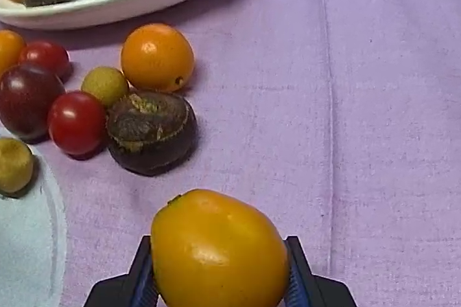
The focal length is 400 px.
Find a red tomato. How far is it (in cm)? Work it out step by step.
Position in the image: (76, 122)
Opposite edges: (76, 91), (76, 157)
Apparent size = 157 - 91 = 66 px
Actual size ~ 3.1 cm
Depth = focal length * actual size / apparent size = 400 * 3.1 / 66 = 18.8 cm
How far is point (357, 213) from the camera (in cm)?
15.4
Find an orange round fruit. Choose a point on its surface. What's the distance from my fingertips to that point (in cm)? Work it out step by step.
Where the fingertips would meet: at (224, 256), depth ~ 12.9 cm
Orange round fruit: at (155, 51), depth ~ 19.5 cm
Forward = object depth - fingertip depth = 19.5 - 12.9 = 6.6 cm
Right of the fingertips ~ -3.4 cm
Down from the fingertips ~ -8.4 cm
Straight-line distance = sqrt(forward**2 + right**2 + down**2) = sqrt(6.6**2 + (-3.4)**2 + (-8.4)**2) = 11.2 cm
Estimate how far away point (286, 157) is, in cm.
17.8
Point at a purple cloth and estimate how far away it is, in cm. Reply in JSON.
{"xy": [404, 87], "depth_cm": 19.6}
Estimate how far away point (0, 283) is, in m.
0.147
